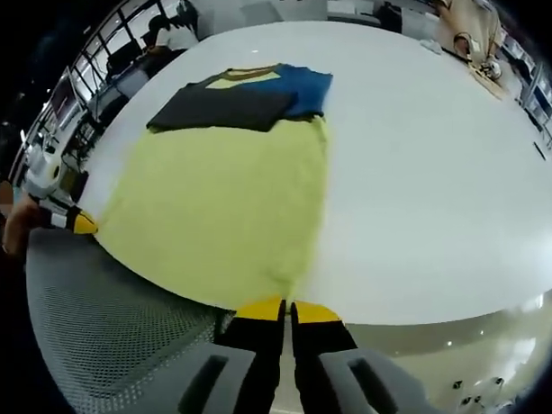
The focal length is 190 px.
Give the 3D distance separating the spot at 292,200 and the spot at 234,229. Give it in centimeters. 6.2 cm
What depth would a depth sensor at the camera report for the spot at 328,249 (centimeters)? 16.1 cm
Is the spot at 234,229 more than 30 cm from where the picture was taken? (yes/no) no
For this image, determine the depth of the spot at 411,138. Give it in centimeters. 19.8 cm
